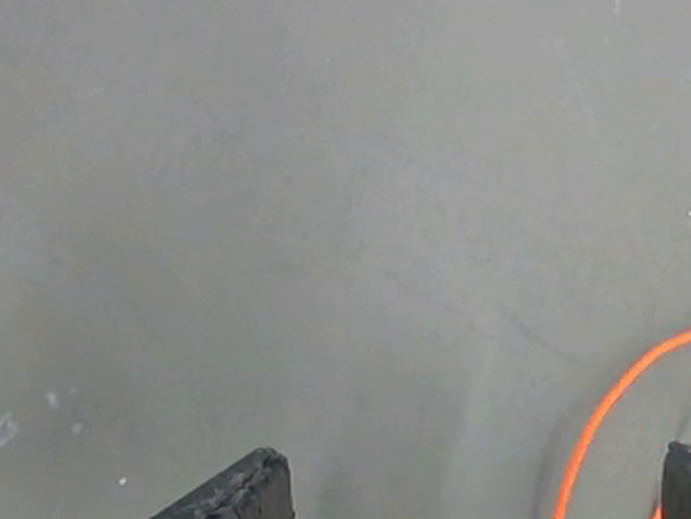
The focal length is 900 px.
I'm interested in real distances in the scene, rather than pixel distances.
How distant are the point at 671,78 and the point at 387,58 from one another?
0.076 meters

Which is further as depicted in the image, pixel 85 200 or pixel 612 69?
pixel 612 69

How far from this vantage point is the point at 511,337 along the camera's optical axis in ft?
0.667

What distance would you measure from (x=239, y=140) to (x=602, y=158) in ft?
0.289

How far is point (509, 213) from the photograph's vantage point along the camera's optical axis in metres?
0.211

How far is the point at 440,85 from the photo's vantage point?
0.216 meters

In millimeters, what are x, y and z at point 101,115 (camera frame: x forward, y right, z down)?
(198, -50, -29)

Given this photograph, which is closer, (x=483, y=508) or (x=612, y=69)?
(x=483, y=508)

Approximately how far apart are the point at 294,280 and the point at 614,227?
8.0cm

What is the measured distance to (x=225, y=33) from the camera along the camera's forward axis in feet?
0.684

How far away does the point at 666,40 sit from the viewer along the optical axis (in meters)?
0.232

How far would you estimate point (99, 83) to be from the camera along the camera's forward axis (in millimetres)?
200

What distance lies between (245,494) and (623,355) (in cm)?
11.9

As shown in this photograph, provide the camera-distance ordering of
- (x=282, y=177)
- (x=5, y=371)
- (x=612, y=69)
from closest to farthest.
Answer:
(x=5, y=371), (x=282, y=177), (x=612, y=69)

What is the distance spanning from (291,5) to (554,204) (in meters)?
0.076

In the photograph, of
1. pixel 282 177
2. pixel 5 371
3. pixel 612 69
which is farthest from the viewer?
pixel 612 69

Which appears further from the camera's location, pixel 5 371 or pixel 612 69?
pixel 612 69

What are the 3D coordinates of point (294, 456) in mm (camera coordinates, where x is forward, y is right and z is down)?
(188, -11, 41)

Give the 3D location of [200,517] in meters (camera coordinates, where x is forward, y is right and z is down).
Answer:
(0.110, -0.018, 0.032)

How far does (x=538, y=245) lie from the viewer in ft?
0.691

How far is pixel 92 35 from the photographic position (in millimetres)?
202

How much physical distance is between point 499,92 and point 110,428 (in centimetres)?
11.8

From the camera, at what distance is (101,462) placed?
0.592 ft
